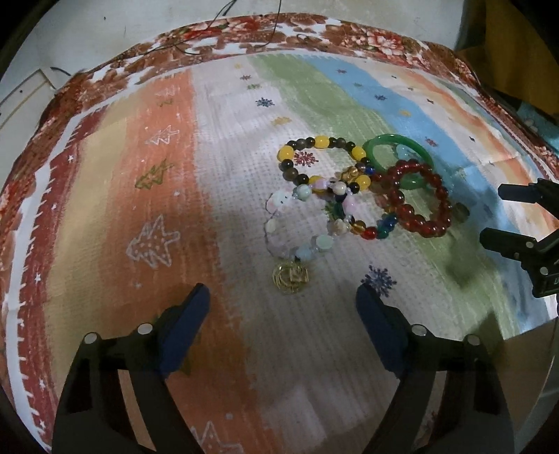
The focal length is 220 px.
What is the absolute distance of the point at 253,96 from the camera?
23.7cm

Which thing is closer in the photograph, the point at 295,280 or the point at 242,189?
the point at 295,280

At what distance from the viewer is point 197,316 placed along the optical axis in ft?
0.301

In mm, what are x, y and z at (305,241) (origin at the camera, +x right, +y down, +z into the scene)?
(14, 7, 136)

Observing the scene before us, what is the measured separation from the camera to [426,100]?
0.298 meters

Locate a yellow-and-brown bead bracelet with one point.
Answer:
(316,143)

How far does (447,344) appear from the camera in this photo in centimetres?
5.4

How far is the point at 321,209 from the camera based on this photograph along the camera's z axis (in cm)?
14.9

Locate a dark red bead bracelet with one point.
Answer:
(424, 223)

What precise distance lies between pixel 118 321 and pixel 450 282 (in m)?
0.232

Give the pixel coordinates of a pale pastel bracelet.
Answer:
(279, 206)

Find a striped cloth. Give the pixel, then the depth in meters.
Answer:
(227, 167), 0.165 meters

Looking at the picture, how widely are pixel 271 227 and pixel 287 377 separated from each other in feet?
0.300

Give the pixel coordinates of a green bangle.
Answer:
(398, 139)

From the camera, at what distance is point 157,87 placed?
0.898ft

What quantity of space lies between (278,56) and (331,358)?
502 mm

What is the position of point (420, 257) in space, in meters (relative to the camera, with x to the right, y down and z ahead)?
(0.100, 0.020, 0.132)

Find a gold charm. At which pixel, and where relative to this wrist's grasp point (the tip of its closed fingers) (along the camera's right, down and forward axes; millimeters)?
(290, 277), offset (5, -7, -7)

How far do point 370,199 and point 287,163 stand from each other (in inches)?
2.84

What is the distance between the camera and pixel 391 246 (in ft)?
0.447

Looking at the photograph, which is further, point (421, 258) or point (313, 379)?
point (421, 258)

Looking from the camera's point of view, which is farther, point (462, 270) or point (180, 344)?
point (462, 270)

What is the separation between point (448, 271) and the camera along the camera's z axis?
0.125 m
